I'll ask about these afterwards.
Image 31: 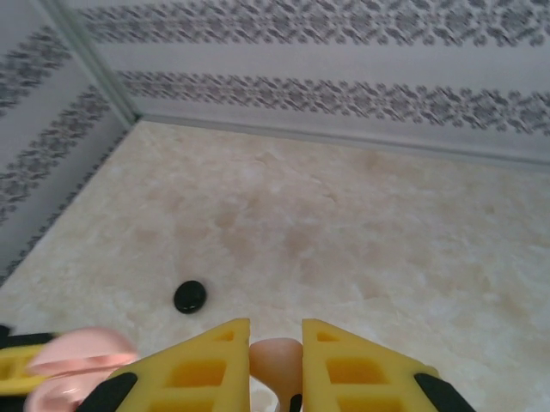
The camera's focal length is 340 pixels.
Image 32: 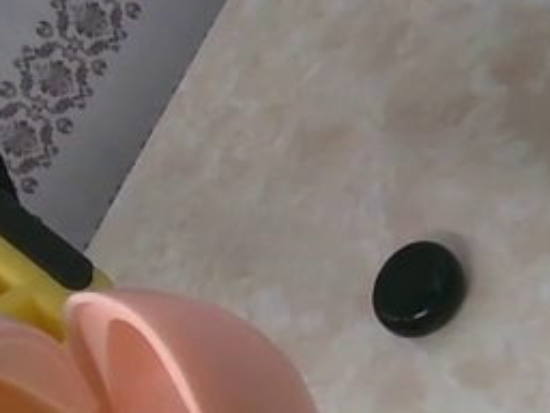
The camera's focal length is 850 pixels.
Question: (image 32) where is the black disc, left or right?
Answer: Right.

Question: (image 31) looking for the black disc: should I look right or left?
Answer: Left.

